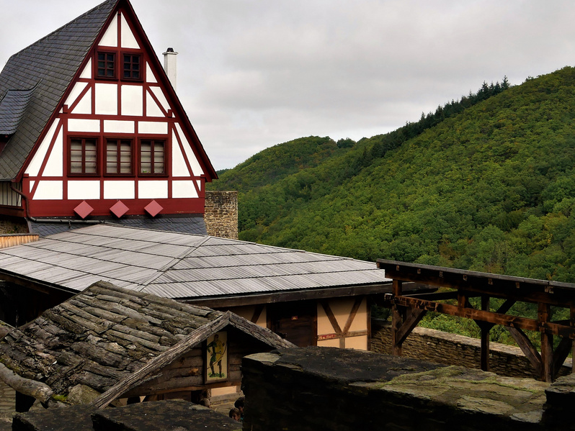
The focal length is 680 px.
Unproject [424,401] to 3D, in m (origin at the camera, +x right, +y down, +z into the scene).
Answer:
(0.53, 0.73, 2.78)

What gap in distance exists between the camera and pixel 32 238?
18.5 metres

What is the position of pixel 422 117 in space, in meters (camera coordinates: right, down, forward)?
(11.45, -8.41, 58.61)

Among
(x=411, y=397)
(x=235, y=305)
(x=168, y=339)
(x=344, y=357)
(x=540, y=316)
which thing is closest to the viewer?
(x=411, y=397)

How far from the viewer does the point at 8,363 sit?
8.32 m

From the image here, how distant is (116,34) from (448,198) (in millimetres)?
26991

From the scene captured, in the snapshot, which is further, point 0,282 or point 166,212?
point 166,212

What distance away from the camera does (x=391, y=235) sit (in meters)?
40.5

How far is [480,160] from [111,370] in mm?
41845

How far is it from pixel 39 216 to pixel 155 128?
15.4 ft

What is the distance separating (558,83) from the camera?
169ft

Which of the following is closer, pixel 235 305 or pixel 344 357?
pixel 344 357

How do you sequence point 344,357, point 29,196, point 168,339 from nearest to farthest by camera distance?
1. point 344,357
2. point 168,339
3. point 29,196

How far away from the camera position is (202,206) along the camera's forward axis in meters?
23.3

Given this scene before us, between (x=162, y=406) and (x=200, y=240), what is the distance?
908cm

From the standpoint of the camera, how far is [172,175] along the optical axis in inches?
881

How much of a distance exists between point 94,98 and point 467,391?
1961cm

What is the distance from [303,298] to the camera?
11.9 metres

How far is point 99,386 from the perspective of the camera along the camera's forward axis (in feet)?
23.0

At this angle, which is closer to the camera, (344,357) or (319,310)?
(344,357)

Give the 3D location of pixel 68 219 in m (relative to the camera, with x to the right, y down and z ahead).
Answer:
(-6.67, 0.13, 20.27)

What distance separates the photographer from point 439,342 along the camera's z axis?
16.6 m

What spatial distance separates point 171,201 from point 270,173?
5637 cm
